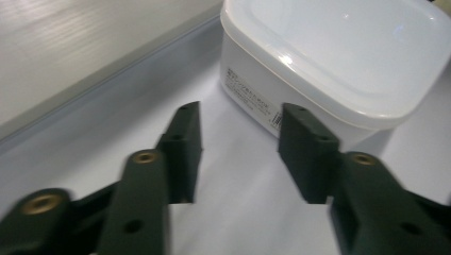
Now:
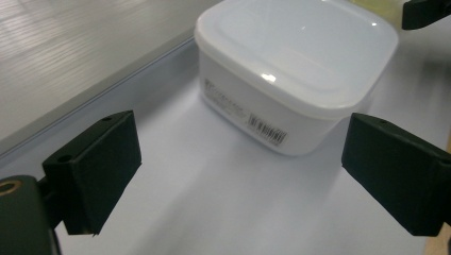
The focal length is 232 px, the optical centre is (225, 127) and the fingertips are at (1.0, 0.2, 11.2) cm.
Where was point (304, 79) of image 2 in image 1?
[344, 78]
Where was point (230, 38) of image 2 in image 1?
[261, 23]
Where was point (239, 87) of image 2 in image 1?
[267, 81]
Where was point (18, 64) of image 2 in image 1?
[24, 37]
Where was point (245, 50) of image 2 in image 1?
[278, 39]
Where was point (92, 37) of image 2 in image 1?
[104, 11]
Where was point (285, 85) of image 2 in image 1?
[322, 85]
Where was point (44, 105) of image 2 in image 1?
[50, 86]
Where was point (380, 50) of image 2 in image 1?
[436, 51]
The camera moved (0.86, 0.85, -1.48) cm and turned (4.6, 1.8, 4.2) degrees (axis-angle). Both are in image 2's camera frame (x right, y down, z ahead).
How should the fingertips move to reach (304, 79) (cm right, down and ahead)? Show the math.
In image 1: (344, 78)
Lens distortion: small
Corrected for the turn = (344, 78) rotated by (-4.6, -1.8, -4.2) degrees = (330, 90)
Shift in x = 330 - 304 = 26 px
Pixels from centre = 330 - 225 = 105 px
Depth = (focal length * move right - pixels from centre * move ahead) / shift = (232 * 0.86 - 105 * (-1.48)) / 26 = (199.52 - (-155.4)) / 26 = 354.92 / 26 = 13.7 cm
Right of the camera = (x - centre x) * depth / focal length = (304 - 225) * 13.7 / 232 = 4.7 cm
Down from the camera = (y - centre y) * depth / focal length = (79 - 127) * 13.7 / 232 = -2.8 cm
From the fingertips = (right, down, depth) - fingertips = (4.7, -2.8, 13.7) - (1.0, 0.2, 11.2) = (3.7, -3.0, 2.5) cm
Is that point where the fingertips would close? no
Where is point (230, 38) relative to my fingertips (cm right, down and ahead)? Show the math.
In image 1: (261, 23)
Lens distortion: small
Corrected for the turn = (261, 23) rotated by (-4.6, -1.8, -4.2) degrees = (246, 43)
Shift in x = 246 - 230 = 16 px
Pixels from centre = 246 - 225 = 21 px
Depth = (focal length * move right - pixels from centre * move ahead) / shift = (232 * 0.86 - 21 * (-1.48)) / 16 = (199.52 - (-31.08)) / 16 = 230.6 / 16 = 14.4 cm
Right of the camera = (x - centre x) * depth / focal length = (230 - 225) * 14.4 / 232 = 0.3 cm
Down from the camera = (y - centre y) * depth / focal length = (38 - 127) * 14.4 / 232 = -5.5 cm
From the fingertips = (right, down, depth) - fingertips = (0.3, -5.5, 14.4) - (1.0, 0.2, 11.2) = (-0.7, -5.7, 3.2) cm
Is that point where the fingertips would close? no
